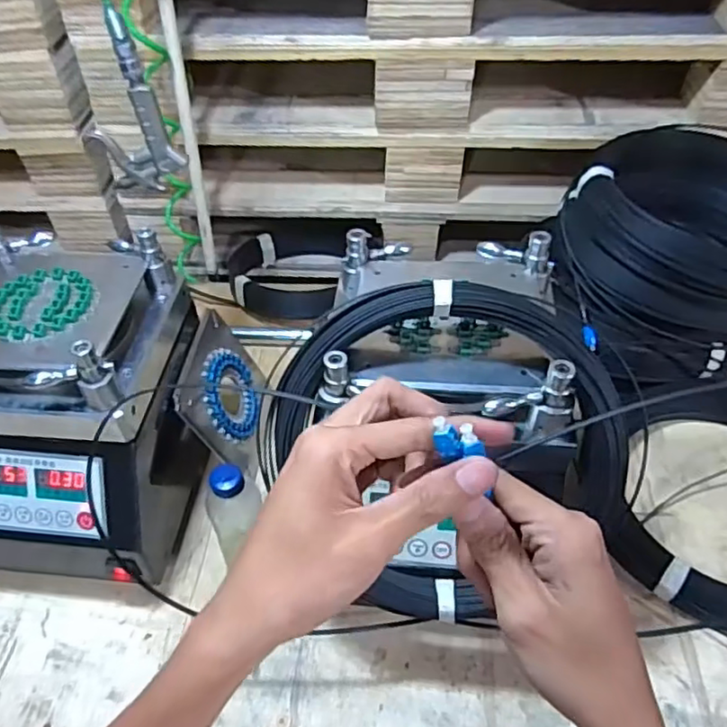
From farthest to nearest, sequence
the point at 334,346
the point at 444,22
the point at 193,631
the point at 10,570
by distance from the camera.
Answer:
the point at 444,22 > the point at 10,570 > the point at 334,346 > the point at 193,631

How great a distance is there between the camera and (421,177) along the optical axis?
1044mm

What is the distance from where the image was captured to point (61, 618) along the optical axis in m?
0.648

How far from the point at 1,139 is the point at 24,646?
0.859 meters

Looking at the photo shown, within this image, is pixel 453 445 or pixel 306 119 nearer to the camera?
pixel 453 445

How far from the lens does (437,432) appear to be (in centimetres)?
28.1

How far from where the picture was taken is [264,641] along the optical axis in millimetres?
260

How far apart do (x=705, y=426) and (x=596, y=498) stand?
20.9cm

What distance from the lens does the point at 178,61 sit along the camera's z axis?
0.893 meters

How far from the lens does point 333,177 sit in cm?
112.5

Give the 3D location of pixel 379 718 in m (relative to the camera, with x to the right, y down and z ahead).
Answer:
(0.013, 0.345, 0.576)

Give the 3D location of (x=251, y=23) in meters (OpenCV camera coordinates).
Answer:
(-0.173, -0.501, 0.956)

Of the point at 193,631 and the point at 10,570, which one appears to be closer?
the point at 193,631

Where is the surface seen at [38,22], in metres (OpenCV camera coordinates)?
(-0.499, -0.512, 0.950)

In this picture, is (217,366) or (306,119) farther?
(306,119)

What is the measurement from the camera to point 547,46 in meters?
0.931

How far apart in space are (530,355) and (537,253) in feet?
0.432

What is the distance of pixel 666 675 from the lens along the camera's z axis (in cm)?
61.0

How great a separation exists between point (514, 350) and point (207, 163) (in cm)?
93.8

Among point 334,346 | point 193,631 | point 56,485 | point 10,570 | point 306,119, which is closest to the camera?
point 193,631

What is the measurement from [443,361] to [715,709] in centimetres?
42.4

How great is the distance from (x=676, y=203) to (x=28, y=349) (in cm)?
84.7

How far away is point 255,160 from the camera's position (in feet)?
4.014
